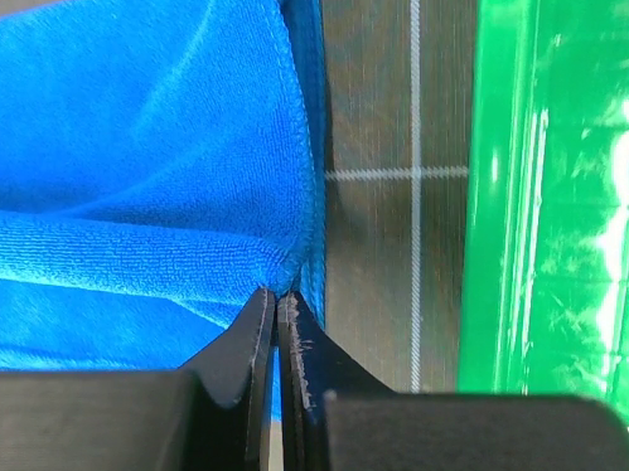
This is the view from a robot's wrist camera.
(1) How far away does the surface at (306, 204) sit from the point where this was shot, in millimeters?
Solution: 177 millimeters
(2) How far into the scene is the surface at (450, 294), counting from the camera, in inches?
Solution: 7.4 inches
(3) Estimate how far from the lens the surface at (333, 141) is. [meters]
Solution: 0.193 meters
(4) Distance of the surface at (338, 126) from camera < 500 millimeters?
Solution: yes
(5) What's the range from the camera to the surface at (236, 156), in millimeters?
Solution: 192 millimeters
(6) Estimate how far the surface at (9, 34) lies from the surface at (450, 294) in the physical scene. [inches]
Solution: 9.2 inches
